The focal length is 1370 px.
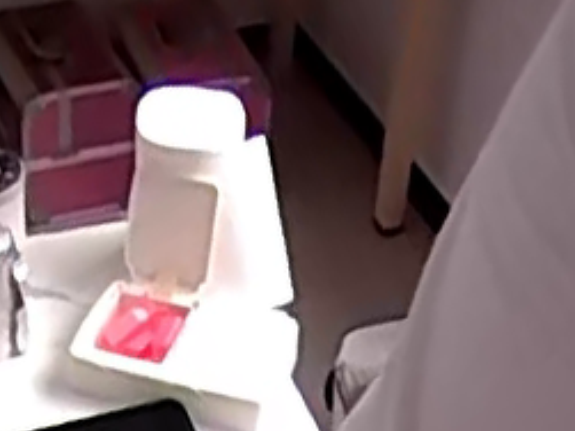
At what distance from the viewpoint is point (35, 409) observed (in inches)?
33.78

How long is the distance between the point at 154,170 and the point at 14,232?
0.108m

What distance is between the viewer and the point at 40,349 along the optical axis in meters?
0.918

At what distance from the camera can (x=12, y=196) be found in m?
0.922

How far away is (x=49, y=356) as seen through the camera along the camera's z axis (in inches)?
35.92

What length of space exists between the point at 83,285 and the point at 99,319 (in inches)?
3.38

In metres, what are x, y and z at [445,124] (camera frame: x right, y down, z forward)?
(0.250, -0.143, 2.204)

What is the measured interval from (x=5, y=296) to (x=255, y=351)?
171 millimetres

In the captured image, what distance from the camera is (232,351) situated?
0.914 meters

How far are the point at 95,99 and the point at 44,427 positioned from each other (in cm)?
140.5

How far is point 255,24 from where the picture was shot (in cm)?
254.9

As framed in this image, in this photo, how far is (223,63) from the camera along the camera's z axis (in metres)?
2.254

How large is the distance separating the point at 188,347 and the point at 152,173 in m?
0.129

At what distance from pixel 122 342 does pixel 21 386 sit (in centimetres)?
7.3

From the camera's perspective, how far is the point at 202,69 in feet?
7.416

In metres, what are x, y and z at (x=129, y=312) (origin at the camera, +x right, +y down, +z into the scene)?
(-0.108, 0.067, 0.928)

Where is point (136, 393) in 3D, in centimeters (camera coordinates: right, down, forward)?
(-9.7, 11.4, 86.9)

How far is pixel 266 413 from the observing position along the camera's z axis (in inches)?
34.63
